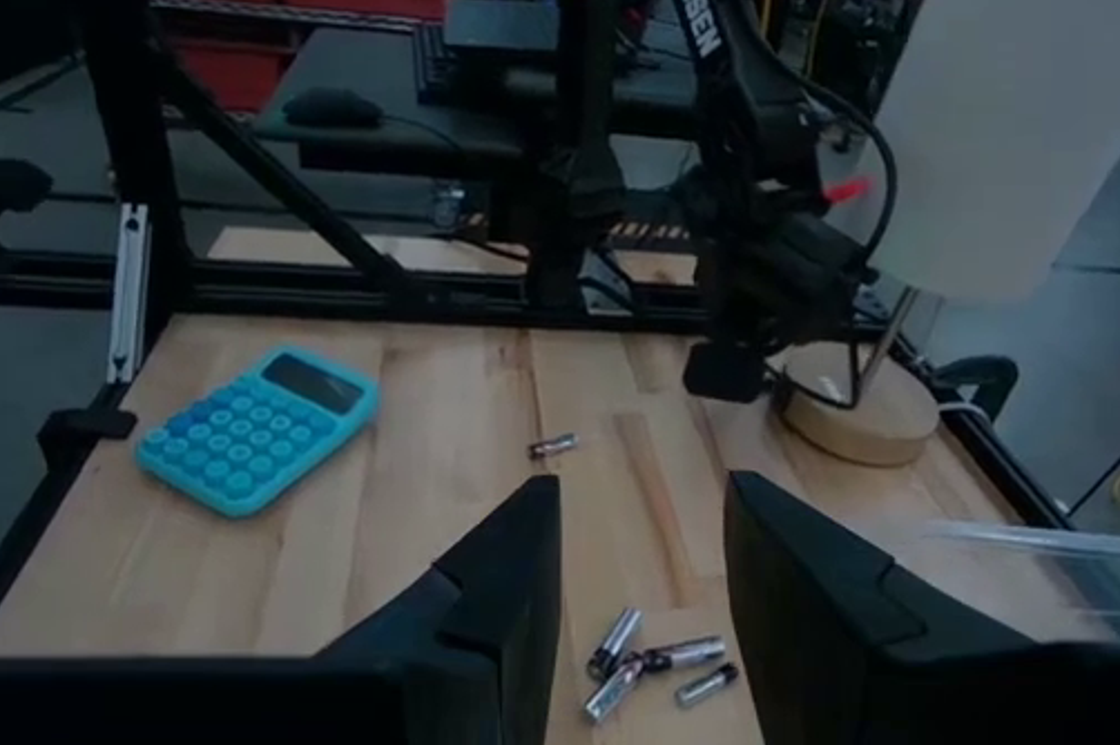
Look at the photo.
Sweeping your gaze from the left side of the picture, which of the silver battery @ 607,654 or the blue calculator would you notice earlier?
the blue calculator
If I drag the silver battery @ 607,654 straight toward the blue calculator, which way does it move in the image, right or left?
left
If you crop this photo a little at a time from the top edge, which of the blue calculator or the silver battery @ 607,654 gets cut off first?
the blue calculator
